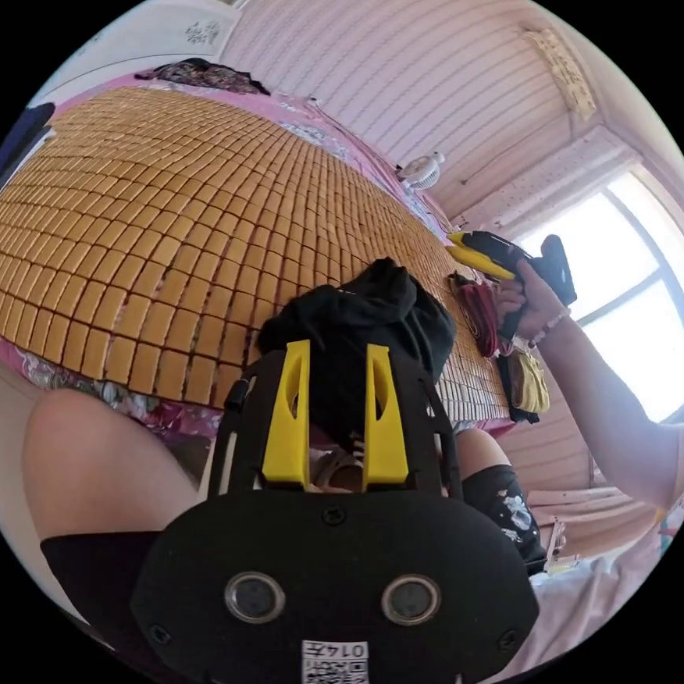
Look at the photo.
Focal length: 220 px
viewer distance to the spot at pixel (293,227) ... 34.3 cm
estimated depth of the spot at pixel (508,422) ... 74.9 cm
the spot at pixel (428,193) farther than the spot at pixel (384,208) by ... 108.8 cm
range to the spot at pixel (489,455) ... 38.9 cm
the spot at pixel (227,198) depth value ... 27.5 cm
